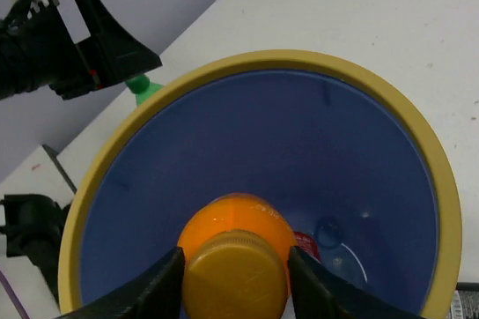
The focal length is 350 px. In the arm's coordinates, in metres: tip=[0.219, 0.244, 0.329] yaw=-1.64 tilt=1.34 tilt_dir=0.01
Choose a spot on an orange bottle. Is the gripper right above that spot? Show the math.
Orange bottle: pixel (236, 242)
Going straight down, the gripper lands at: (237, 243)
Gap right in the picture: about 0.008 m
Gap up in the picture: about -0.007 m
Picture right, in the arm's axes = (cos(yaw), sin(yaw)) = (cos(-1.64), sin(-1.64)) = (-0.069, -0.998)
Picture up, in the arm's axes = (-sin(yaw), cos(yaw)) = (0.998, -0.069)
Move = gap right * picture right + gap up * picture up = 0.008 * (-0.069, -0.998) + (-0.007) * (0.998, -0.069) = (-0.008, -0.008) m
Target = tip + move = (0.219, 0.244) + (-0.008, -0.008) = (0.211, 0.236) m
Length of the move = sqrt((-0.008)^2 + (-0.008)^2) = 0.011 m
Lined up (within 0.02 m)? 0.011 < 0.02, so yes
